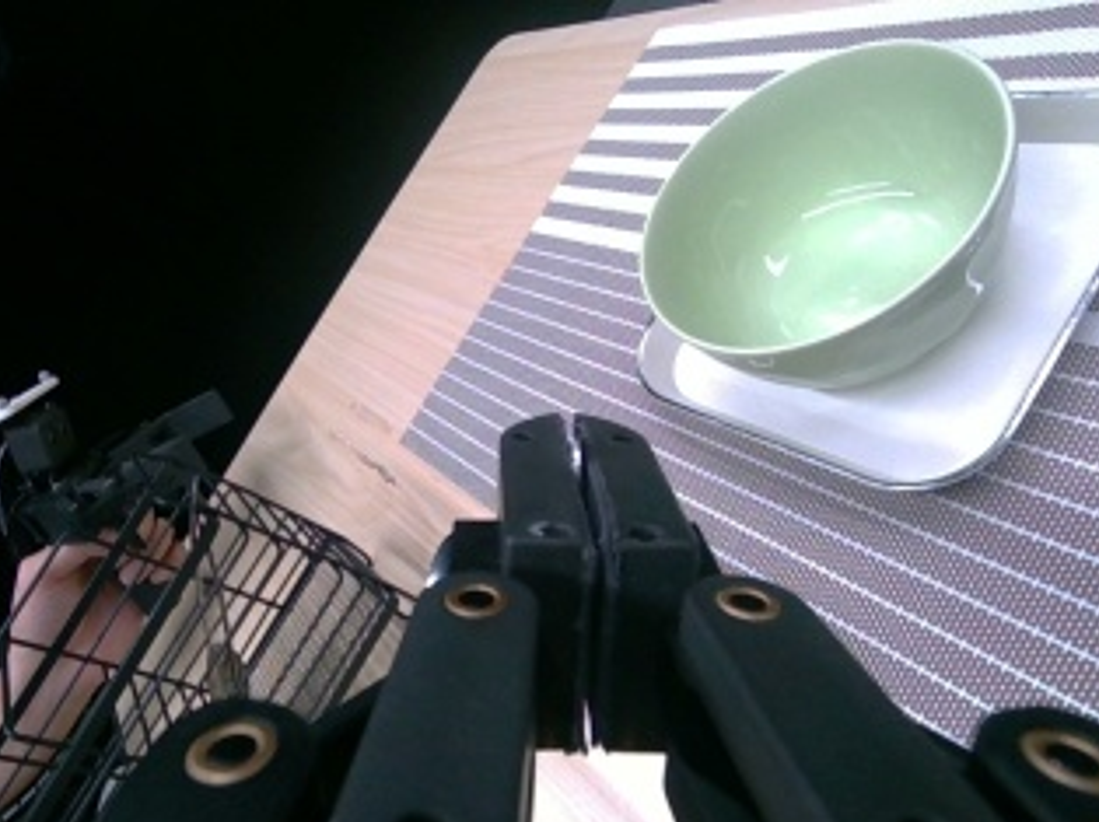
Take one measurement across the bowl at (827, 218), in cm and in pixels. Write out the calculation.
Real size ~ 12.0 cm
Edges: (649, 215), (1006, 215)
Size in the image = 1006 - 649 = 357 px
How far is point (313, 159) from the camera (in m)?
1.17
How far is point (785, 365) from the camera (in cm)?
23.9
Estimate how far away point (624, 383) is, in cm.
36.0
